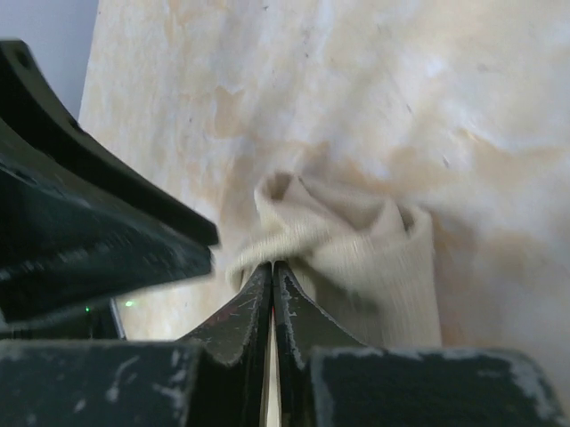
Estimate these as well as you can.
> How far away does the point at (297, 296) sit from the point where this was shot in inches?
~4.1 inches
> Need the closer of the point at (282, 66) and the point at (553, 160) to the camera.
the point at (553, 160)
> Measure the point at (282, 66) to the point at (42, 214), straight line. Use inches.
~4.7 inches
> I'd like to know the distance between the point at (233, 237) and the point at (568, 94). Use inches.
~6.2 inches
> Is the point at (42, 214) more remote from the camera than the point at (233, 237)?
no
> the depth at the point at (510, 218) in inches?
~4.1 inches
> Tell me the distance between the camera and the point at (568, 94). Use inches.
~3.7 inches
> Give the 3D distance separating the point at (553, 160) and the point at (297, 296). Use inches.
~2.9 inches
